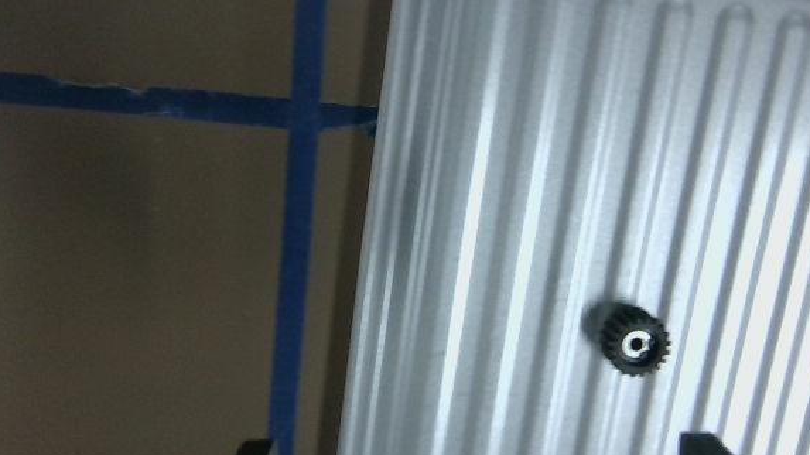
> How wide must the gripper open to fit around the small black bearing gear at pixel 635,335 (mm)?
About 22 mm.
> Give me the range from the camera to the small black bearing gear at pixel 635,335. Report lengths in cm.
About 22.0 cm.
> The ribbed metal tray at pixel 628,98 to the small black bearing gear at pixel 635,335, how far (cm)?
About 7.9 cm.
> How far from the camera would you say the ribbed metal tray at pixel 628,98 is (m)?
About 0.217 m.
